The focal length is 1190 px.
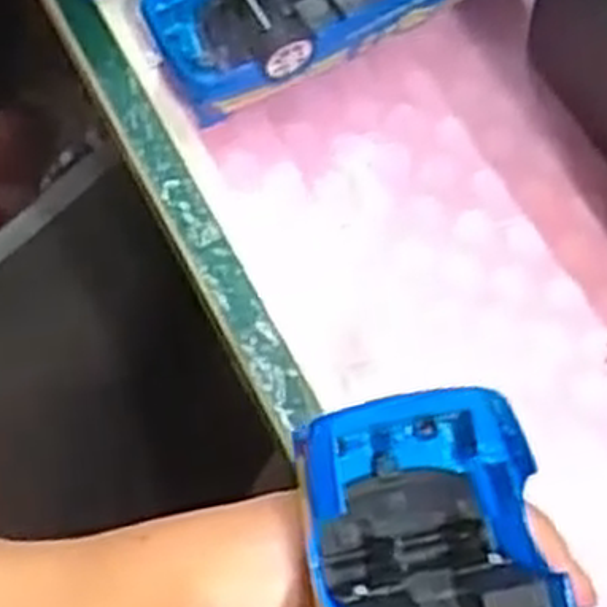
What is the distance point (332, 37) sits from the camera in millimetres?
388

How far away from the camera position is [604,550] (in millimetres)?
355

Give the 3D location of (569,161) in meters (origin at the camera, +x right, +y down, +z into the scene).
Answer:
(0.090, -0.048, 0.412)

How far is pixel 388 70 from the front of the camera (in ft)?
1.381

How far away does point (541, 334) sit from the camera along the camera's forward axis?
0.382m

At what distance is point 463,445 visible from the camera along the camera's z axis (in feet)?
0.958

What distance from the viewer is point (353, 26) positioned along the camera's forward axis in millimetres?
389

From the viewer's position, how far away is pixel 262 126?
0.405 m

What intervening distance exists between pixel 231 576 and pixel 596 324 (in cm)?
16.6

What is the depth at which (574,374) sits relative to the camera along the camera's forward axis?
37.7 cm

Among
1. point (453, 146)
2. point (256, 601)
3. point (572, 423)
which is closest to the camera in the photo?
point (256, 601)

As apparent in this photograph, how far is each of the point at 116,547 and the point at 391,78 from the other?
208 millimetres

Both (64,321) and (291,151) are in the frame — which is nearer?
(291,151)

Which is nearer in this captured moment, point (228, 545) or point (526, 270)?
point (228, 545)

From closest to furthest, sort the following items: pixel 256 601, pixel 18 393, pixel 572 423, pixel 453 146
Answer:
pixel 256 601, pixel 572 423, pixel 453 146, pixel 18 393

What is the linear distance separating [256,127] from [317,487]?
0.176m

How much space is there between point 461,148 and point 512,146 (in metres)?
0.018

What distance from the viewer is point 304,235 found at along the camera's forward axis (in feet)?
1.285

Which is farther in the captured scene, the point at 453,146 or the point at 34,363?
the point at 34,363

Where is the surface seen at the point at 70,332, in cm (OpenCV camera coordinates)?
(-9.5, 1.2, 48.0)

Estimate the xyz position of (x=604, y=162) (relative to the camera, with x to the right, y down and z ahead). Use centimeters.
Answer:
(10.1, -4.8, 41.0)

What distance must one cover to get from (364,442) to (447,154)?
15.6 centimetres

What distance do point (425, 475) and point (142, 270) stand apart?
0.752ft
